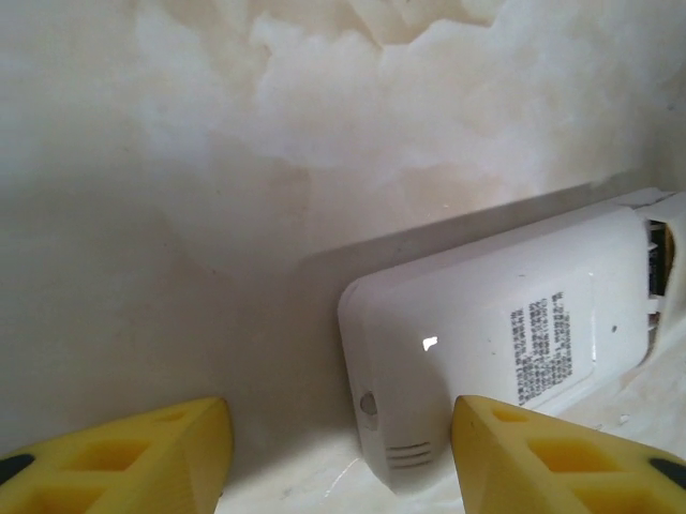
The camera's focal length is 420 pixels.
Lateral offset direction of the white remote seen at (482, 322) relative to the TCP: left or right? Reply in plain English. For the white remote seen at (482, 322), it's right.
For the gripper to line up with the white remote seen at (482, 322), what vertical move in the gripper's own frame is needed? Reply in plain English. Nudge it 0.016m up.
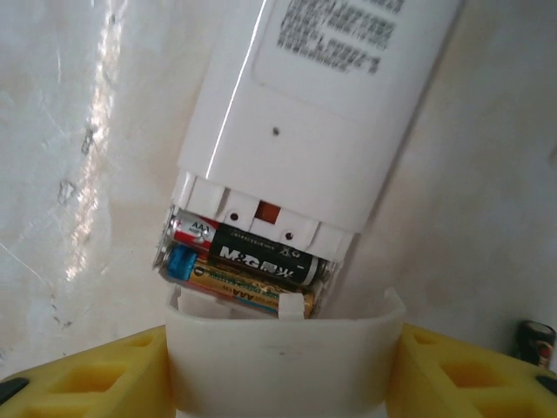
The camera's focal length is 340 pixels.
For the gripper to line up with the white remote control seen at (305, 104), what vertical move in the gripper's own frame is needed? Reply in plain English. Nudge it 0.060m up.
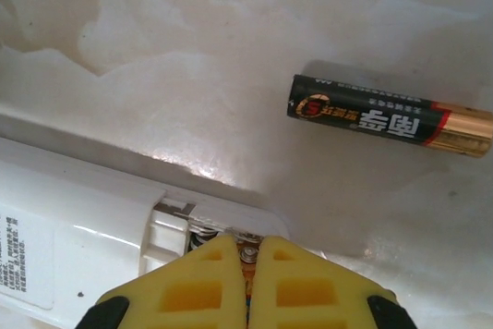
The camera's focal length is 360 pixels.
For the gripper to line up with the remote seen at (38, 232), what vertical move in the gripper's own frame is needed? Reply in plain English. Nudge it 0.001m up.
